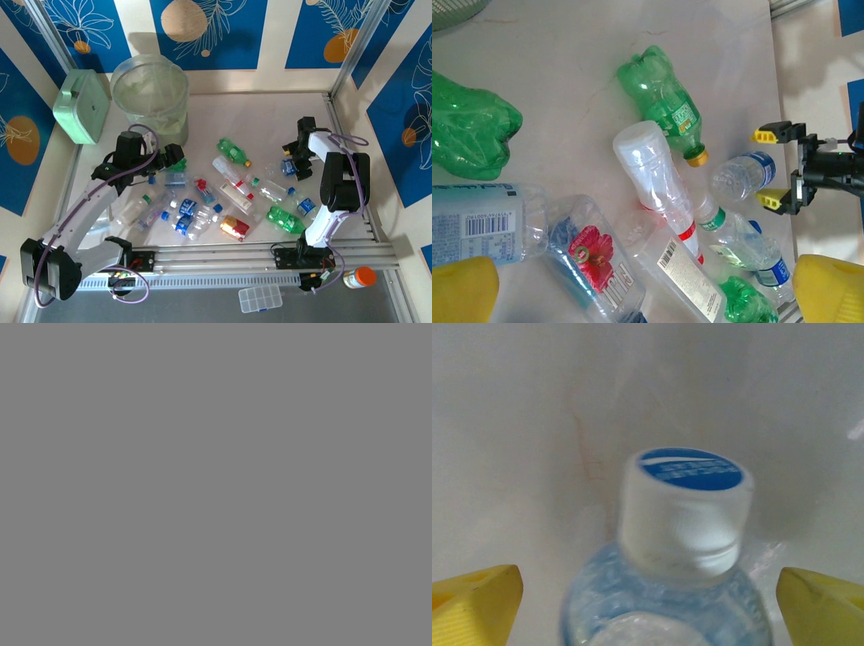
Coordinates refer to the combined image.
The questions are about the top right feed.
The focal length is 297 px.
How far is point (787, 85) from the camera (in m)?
0.774
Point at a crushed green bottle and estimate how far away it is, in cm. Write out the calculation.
Position in the image: (450, 131)
Edge pixels: (434, 163), (463, 86)
Size in pixels = sqrt((463 - 434)^2 + (163 - 86)^2) = 82 px
Actual size ≈ 5.1 cm
Distance from the camera = focal length * actual size / size in pixels = 297 * 5.1 / 82 = 18.5 cm
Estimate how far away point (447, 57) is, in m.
0.232
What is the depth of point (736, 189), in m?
0.446
